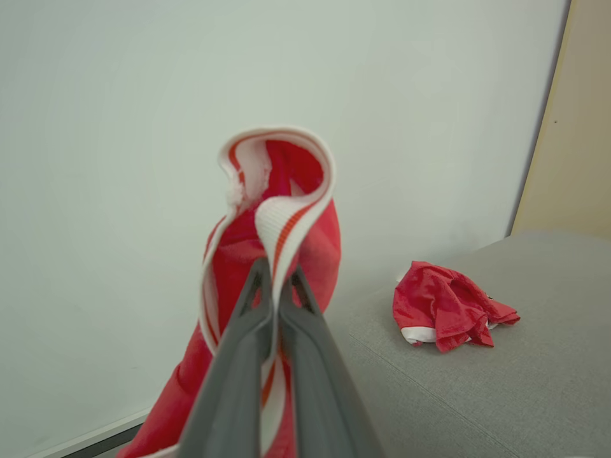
Is the separation between point x=337, y=35 and the camera under 40 inches? (yes/no)
yes
Depth to point x=487, y=72, please.
44.3 inches
For this image, determine the depth of point x=582, y=69.
48.8 inches
Between point x=507, y=34 and point x=171, y=176, which is further from where the shot was taken?
point x=507, y=34
Which one is closer to the lens, point x=404, y=104 or point x=139, y=81, in this image?
point x=139, y=81
